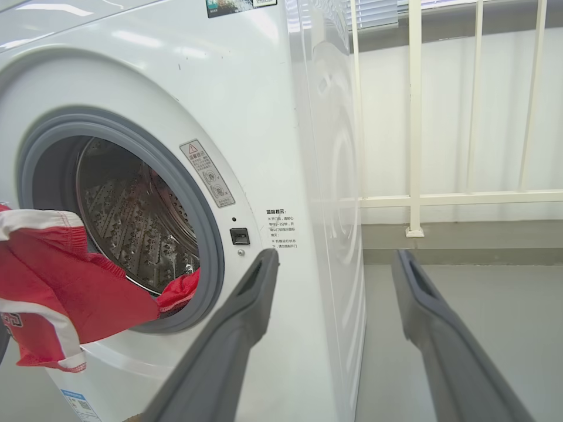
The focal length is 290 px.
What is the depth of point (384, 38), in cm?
94.0
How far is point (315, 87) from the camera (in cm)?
30.7
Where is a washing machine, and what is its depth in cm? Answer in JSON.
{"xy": [152, 113], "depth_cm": 31.0}
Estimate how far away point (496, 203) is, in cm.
112.4
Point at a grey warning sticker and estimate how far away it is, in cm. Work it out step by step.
Location: (192, 148)
Endpoints: (188, 142), (228, 204)
Size in pixels = sqrt((228 - 188)**2 + (204 - 142)**2) = 74 px
True size ~ 8.0 cm
Distance from the camera = focal length * true size / size in pixels = 290 * 8.0 / 74 = 31.4 cm
